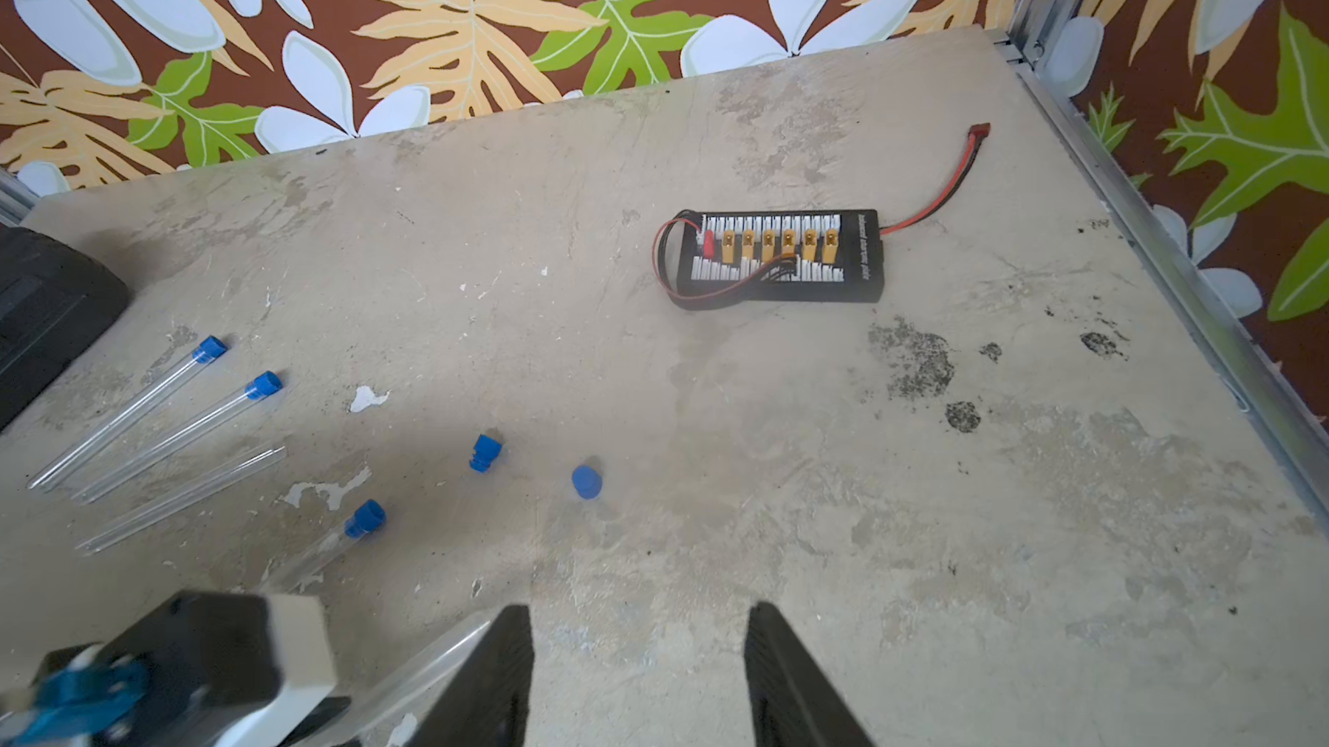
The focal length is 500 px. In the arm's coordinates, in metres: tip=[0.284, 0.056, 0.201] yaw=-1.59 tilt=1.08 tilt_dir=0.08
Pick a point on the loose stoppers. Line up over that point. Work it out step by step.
Loose stoppers: pixel (487, 452)
Going straight down, the gripper lands at: (707, 687)
Offset right in the picture ≈ -0.131 m
Offset up in the picture ≈ 0.119 m
Picture right, in the arm's axes = (cos(yaw), sin(yaw)) = (cos(-1.59), sin(-1.59)) = (-0.019, -1.000)
Picture up, in the arm's axes = (-sin(yaw), cos(yaw)) = (1.000, -0.019)
Move = offset right · picture right + offset up · picture up = -0.131 · (-0.019, -1.000) + 0.119 · (1.000, -0.019) = (0.121, 0.129) m
Target = tip + move = (0.284, 0.056) + (0.121, 0.129) = (0.405, 0.185) m
Distance to move = √(0.121² + 0.129²) = 0.177 m
Lined up before the move (within 0.02 m)? 0.177 ≥ 0.02, so no
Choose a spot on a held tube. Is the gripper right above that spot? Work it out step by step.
Held tube: pixel (428, 667)
Going straight down, the gripper lands at: (707, 687)
Offset right in the picture ≈ -0.153 m
Offset up in the picture ≈ 0.008 m
Picture right, in the arm's axes = (cos(yaw), sin(yaw)) = (cos(-1.59), sin(-1.59)) = (-0.019, -1.000)
Picture up, in the arm's axes = (-sin(yaw), cos(yaw)) = (1.000, -0.019)
Move = offset right · picture right + offset up · picture up = -0.153 · (-0.019, -1.000) + 0.008 · (1.000, -0.019) = (0.011, 0.153) m
Target = tip + move = (0.284, 0.056) + (0.011, 0.153) = (0.295, 0.209) m
Distance to move = √(0.011² + 0.153²) = 0.153 m
Lined up (within 0.02 m)? 0.153 ≥ 0.02, so no
